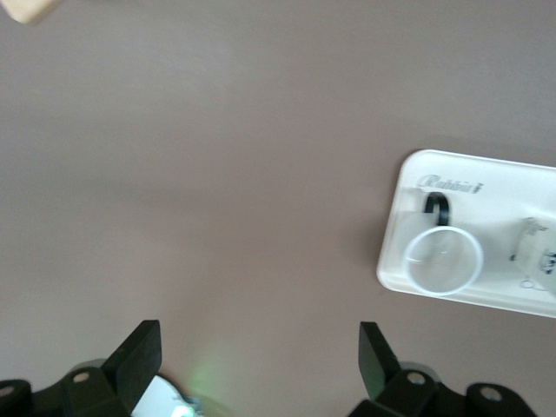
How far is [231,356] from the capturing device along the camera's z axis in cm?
61.0

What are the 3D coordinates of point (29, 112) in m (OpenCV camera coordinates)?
(-0.394, -0.156, 0.522)

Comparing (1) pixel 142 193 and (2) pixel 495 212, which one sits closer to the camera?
(2) pixel 495 212

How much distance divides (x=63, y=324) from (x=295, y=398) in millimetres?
460

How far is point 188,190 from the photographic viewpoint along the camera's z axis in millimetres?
528

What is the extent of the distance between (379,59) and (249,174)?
0.782ft

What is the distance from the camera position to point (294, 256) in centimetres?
53.9

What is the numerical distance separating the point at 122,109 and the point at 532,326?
719mm

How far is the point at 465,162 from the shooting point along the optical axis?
46.5 centimetres

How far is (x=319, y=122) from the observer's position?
476mm

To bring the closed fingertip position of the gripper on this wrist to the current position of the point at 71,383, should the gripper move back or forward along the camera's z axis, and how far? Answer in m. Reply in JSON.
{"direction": "back", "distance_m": 0.062}

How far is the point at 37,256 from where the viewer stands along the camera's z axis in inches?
23.51

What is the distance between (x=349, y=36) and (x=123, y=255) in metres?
0.49

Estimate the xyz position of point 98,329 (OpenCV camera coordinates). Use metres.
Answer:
(-0.343, 0.221, 0.628)

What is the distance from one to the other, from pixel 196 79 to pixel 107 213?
26.6cm

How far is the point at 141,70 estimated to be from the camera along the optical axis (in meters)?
0.48

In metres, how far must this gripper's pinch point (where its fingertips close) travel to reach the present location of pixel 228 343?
0.48

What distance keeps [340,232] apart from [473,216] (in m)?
0.19

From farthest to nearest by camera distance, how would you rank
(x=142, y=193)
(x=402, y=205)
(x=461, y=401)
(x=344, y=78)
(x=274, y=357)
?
1. (x=274, y=357)
2. (x=142, y=193)
3. (x=402, y=205)
4. (x=344, y=78)
5. (x=461, y=401)

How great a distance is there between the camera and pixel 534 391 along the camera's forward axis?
55.8 cm

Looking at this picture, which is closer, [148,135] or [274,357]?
[148,135]

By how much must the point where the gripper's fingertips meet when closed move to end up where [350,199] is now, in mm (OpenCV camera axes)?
(114, -81, 339)

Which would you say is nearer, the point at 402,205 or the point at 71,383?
the point at 71,383

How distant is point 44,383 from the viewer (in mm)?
685

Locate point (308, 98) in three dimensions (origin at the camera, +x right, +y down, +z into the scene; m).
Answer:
(0.039, -0.158, 0.469)

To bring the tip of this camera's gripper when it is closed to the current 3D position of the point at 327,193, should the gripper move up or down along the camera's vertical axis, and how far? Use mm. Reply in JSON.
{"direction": "up", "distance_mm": 90}

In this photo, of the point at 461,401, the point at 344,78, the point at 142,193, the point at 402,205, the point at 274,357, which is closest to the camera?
the point at 461,401
